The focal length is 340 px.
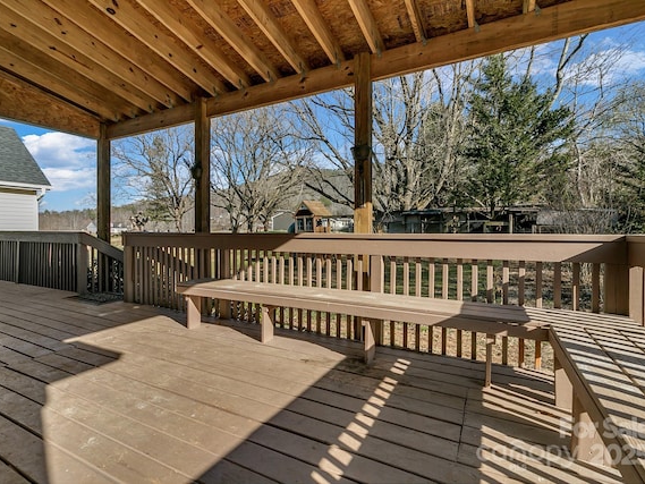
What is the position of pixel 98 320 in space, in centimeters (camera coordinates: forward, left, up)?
(361, 243, -85)

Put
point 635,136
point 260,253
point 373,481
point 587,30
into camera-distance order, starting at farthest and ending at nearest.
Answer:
point 635,136 > point 260,253 > point 587,30 > point 373,481

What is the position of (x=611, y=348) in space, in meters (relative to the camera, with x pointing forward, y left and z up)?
(1.59, -1.32, -0.49)

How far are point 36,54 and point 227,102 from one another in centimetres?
224

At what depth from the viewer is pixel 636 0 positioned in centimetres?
230

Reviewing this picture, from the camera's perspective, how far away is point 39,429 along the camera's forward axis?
164 cm

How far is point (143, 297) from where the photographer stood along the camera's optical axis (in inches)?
171

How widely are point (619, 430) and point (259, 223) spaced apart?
10.2 metres

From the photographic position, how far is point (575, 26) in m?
2.47

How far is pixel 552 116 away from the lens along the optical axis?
9.14m

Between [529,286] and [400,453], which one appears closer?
[400,453]

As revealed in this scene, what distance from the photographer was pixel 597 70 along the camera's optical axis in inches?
341

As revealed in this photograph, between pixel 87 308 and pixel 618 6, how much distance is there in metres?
5.73

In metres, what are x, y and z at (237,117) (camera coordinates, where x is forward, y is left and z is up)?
(9.98, 2.53, 3.69)

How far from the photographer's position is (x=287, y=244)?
3.32 metres

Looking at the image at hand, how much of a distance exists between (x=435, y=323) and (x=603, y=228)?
6.42m

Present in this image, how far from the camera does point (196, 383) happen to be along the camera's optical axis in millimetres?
2140

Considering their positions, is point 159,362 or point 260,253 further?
point 260,253

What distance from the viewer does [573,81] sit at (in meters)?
9.02

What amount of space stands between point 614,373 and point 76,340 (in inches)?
145

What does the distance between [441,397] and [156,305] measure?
3572 millimetres

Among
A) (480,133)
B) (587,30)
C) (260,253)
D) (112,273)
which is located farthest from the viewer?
(480,133)

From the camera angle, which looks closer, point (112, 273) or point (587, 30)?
point (587, 30)
